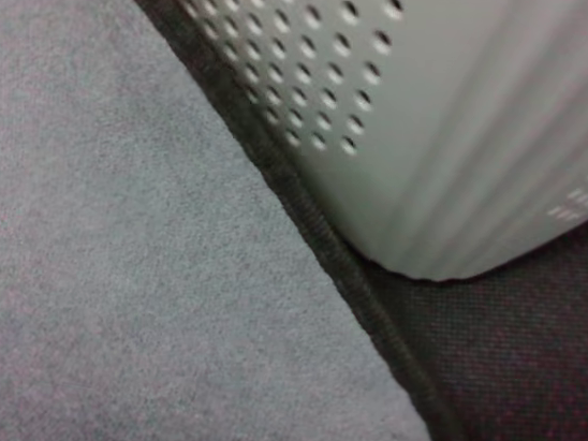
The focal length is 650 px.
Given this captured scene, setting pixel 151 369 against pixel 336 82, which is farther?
pixel 151 369

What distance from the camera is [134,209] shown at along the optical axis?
9.05 inches

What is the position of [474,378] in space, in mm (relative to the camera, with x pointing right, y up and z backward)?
(60, -52, -214)

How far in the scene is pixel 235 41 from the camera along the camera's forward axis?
0.20m

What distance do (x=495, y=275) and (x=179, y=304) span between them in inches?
4.34

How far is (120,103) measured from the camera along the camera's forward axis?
0.25m

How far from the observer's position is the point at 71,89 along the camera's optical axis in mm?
251

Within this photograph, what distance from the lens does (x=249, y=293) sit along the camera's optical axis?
0.22m

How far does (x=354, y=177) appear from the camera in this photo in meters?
0.19

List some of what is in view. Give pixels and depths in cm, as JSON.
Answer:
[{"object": "towel", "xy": [119, 290], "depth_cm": 21.7}, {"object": "box wall", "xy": [472, 97], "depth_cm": 13.9}, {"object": "tablecloth", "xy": [537, 365], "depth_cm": 21.7}]

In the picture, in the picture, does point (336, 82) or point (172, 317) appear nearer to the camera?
point (336, 82)

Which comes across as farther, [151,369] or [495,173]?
[151,369]

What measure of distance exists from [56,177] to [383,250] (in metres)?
0.12

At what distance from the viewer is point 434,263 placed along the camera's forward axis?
0.667 feet

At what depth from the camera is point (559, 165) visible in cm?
15.2

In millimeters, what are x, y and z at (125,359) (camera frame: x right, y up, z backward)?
(-54, -44, -208)

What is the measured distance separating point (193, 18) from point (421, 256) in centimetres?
10.6
